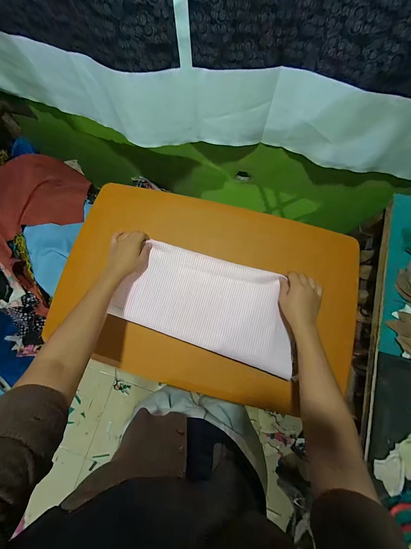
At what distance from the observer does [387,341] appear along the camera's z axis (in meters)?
0.625

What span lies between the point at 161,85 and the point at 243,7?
0.265 m

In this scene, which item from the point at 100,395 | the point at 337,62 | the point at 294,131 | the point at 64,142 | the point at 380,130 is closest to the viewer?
the point at 337,62

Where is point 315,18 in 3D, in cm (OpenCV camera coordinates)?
(21.6, -50.6, 45.4)

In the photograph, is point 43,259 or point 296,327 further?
point 43,259

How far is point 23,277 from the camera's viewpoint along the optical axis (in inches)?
31.78

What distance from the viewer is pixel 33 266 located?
727 millimetres

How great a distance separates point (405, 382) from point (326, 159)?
68.1 cm

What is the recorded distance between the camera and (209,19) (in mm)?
460

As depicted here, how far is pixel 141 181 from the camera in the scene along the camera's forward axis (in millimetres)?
1155

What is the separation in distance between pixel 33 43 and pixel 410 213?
119.8 cm

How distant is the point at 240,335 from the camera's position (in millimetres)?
535

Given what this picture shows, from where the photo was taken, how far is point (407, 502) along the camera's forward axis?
1.700 ft

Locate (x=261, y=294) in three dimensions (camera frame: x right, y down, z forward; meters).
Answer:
(0.134, 0.049, 0.532)

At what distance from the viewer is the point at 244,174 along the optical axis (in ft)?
3.110

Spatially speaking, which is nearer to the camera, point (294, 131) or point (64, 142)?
point (294, 131)

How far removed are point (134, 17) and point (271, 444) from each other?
1.545 m

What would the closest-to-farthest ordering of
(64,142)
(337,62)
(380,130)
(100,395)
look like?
(337,62) → (380,130) → (64,142) → (100,395)

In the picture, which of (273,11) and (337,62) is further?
(337,62)

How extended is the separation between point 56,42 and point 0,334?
1.379 meters

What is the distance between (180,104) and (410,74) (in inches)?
21.15

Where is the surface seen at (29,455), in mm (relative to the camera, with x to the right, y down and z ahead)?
(-164, 169, 198)

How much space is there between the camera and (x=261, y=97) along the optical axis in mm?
623
